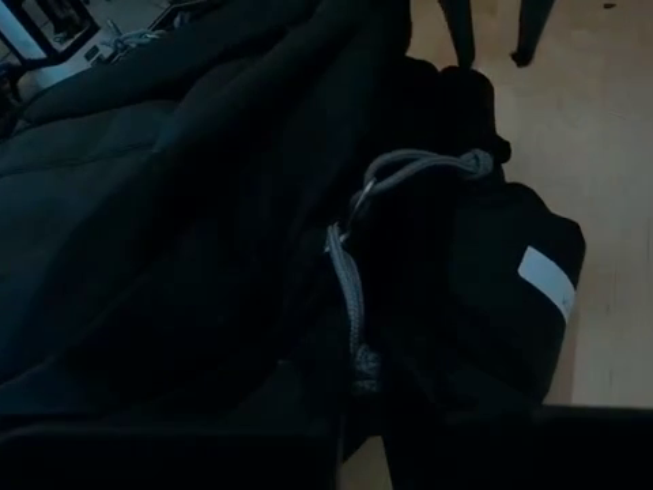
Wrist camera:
Measured from the camera, the farther of the spot at pixel <652, 154> and the spot at pixel <652, 305> is the spot at pixel <652, 154>.
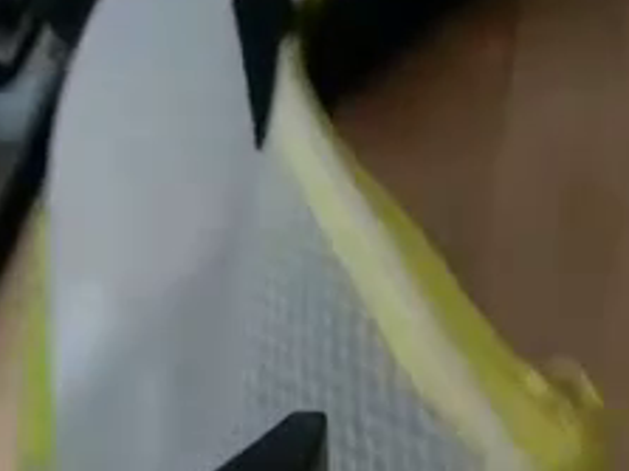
Measured from the camera, the farther of the spot at pixel <480, 179> and the spot at pixel <272, 60> is the spot at pixel <480, 179>.
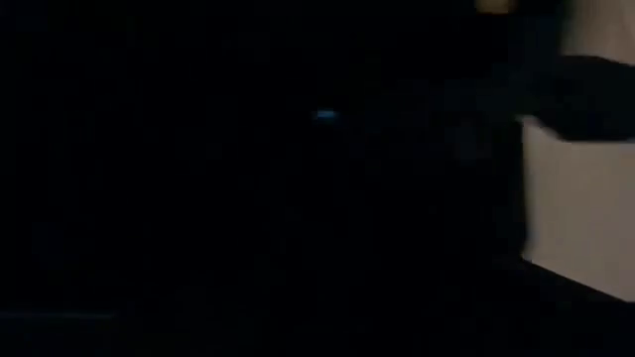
Measured from the camera, the farther of the spot at pixel <613, 88> and the spot at pixel <587, 42> is the spot at pixel <587, 42>.
